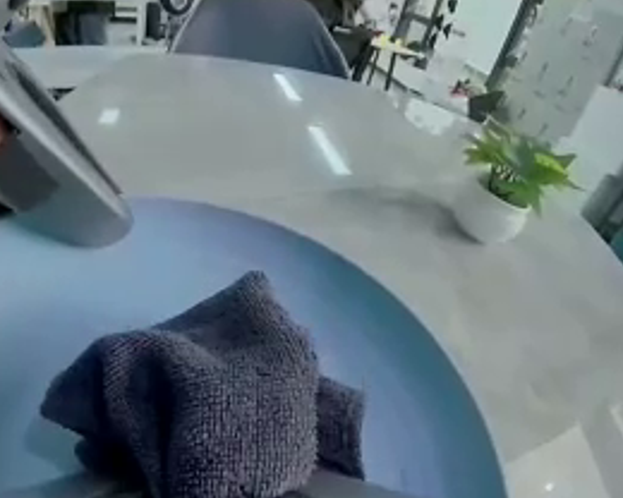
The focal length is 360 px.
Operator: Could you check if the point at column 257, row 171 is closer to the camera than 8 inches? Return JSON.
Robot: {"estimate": false}
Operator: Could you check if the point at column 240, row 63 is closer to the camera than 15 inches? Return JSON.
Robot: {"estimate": false}
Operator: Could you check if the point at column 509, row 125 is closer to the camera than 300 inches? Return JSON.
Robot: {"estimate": true}
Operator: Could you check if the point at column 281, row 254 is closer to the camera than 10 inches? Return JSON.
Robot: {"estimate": true}
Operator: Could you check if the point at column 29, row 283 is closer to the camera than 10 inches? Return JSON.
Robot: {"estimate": true}
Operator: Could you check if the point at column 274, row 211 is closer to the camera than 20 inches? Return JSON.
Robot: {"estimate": true}
